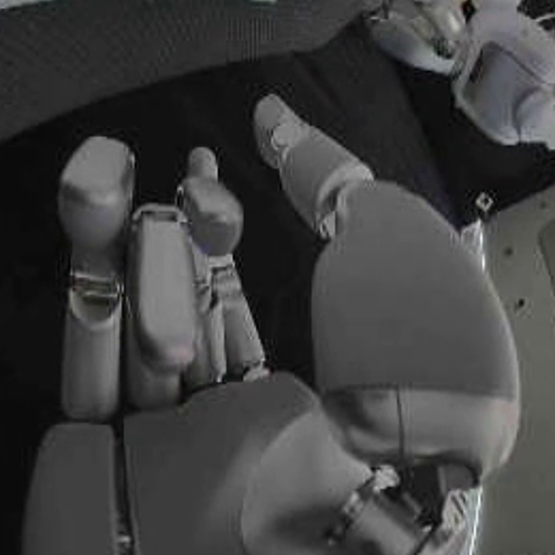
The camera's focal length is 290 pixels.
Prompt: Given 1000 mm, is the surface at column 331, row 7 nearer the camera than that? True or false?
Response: true

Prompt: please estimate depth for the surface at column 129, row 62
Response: 230 mm

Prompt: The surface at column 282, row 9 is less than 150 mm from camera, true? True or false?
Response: false

